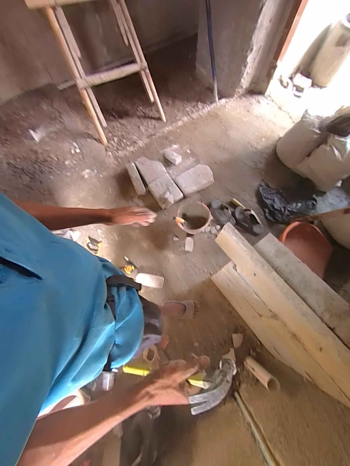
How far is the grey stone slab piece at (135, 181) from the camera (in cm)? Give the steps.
Endpoints: (129, 163), (143, 195)
True span ≈ 30.9 cm
Apparent span = sqrt((143 - 129)^2 + (195 - 163)^2) = 35 px
Focal length ≈ 180 px
Distance = focal length * true span / apparent span = 180 * 30.9 / 35 = 158.9 cm
